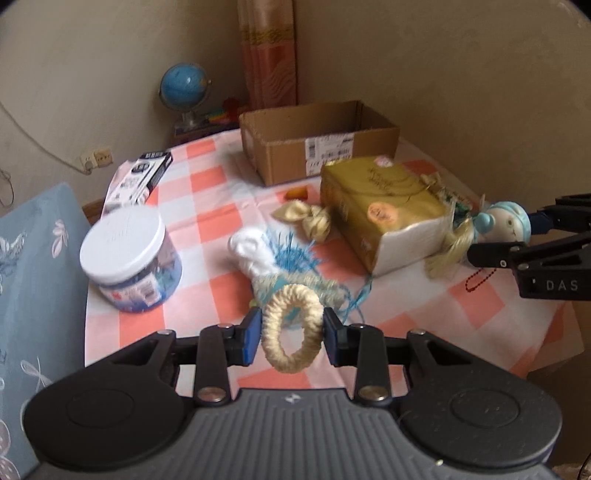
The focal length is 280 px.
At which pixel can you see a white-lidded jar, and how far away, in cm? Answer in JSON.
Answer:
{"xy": [129, 254], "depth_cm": 21.6}

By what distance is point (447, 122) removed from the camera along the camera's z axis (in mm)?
380

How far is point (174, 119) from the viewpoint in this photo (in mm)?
1113

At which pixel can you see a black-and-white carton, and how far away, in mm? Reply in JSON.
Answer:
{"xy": [142, 177], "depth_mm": 396}

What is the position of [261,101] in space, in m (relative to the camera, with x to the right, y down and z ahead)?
(-0.109, -0.515, 0.865)

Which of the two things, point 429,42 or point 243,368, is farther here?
point 429,42

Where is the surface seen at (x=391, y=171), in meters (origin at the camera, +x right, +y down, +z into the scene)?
(0.115, -0.089, 0.298)

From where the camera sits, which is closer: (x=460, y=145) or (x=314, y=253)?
(x=314, y=253)

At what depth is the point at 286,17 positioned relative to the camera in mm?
665

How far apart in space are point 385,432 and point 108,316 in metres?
0.303

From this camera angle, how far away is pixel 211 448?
42mm

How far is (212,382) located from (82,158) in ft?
4.807

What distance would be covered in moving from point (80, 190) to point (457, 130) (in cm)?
157.9

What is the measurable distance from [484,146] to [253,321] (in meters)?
0.424

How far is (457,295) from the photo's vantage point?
249 millimetres

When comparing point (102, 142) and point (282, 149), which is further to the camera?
point (102, 142)

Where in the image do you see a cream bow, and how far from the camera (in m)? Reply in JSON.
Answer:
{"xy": [306, 217], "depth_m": 0.315}

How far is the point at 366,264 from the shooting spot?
272 millimetres

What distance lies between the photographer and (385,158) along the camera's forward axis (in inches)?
12.78

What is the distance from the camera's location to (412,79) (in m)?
0.413

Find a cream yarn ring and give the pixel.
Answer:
[275, 345]
